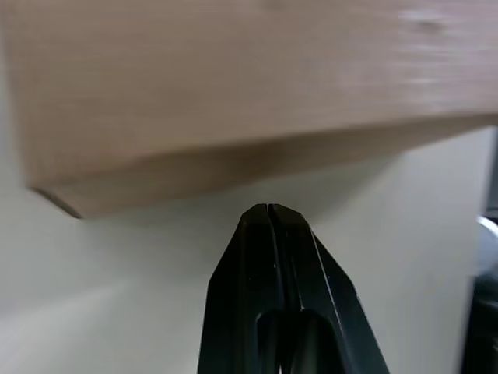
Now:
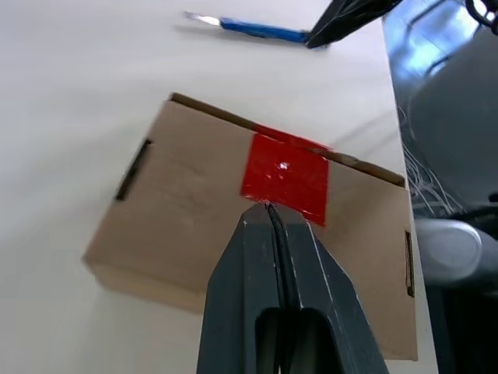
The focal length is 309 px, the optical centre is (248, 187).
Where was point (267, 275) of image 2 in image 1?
on the gripper
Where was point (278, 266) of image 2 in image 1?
on the gripper
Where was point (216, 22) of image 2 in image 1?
out of view
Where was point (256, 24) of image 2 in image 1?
out of view
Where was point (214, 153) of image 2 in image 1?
out of view
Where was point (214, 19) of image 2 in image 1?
out of view
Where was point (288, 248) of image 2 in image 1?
on the gripper
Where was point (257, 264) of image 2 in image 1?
on the gripper
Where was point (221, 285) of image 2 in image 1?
on the gripper
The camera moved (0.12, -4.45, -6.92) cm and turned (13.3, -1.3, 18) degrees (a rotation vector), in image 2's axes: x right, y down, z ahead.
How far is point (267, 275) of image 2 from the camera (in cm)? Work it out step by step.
Same point in image 1: it moves with the camera, so can't triangulate
Depth ≈ 6.0 cm
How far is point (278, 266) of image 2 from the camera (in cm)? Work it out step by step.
Same point in image 1: it moves with the camera, so can't triangulate
Depth ≈ 6.3 cm
